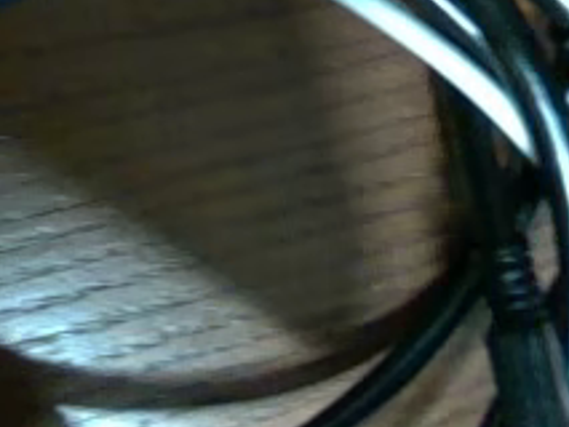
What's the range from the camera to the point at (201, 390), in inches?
approximately 4.1 in
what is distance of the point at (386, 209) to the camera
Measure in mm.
approximately 105 mm
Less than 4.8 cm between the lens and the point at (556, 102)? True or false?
false
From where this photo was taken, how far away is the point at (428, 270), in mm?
approximately 112 mm
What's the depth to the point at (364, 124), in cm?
approximately 10.0 cm
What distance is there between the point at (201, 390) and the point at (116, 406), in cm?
approximately 1.1 cm
